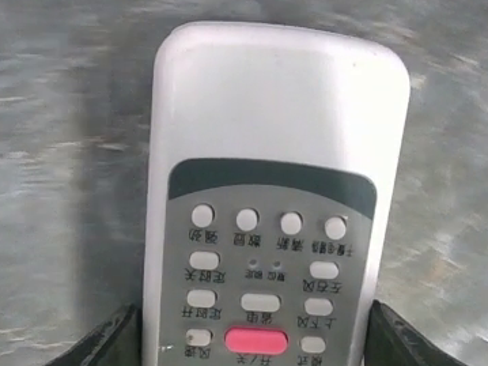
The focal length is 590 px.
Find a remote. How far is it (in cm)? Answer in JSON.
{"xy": [279, 100], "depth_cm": 11.8}
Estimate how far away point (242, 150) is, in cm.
12.0
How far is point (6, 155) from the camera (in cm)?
13.5
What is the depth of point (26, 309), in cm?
14.8
